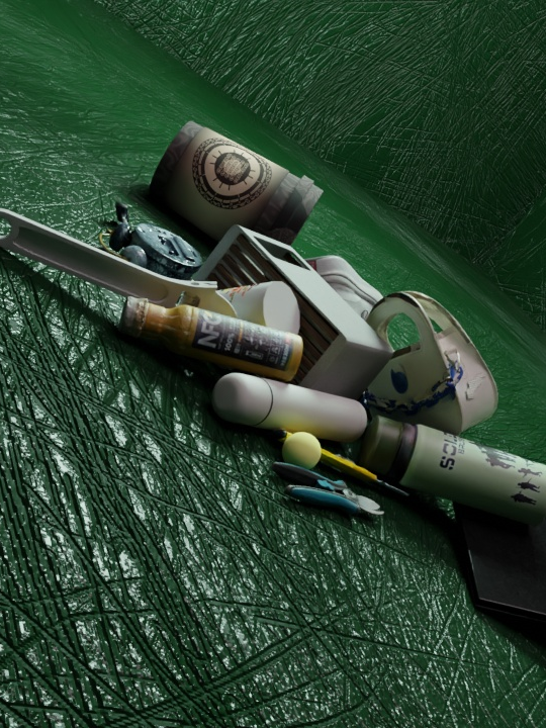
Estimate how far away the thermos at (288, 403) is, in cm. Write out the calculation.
Edges: (212, 392), (367, 424)
Actual size across the line of sight ≈ 17.4 cm
Size in pixels = sqrt((367 - 212)^2 + (424 - 392)^2) = 158 px
Focal length ≈ 930 px
Depth = focal length * actual size / size in pixels = 930 * 17.4 / 158 = 102.4 cm
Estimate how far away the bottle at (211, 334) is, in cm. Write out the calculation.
Edges: (121, 312), (299, 362)
Actual size across the line of sight ≈ 19.4 cm
Size in pixels = sqrt((299 - 121)^2 + (362 - 312)^2) = 185 px
Depth = focal length * actual size / size in pixels = 930 * 19.4 / 185 = 97.5 cm
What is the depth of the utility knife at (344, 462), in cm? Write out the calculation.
Edges: (282, 449), (409, 493)
Actual size across the line of sight ≈ 14.9 cm
Size in pixels = sqrt((409 - 282)^2 + (493 - 449)^2) = 134 px
Depth = focal length * actual size / size in pixels = 930 * 14.9 / 134 = 103.4 cm
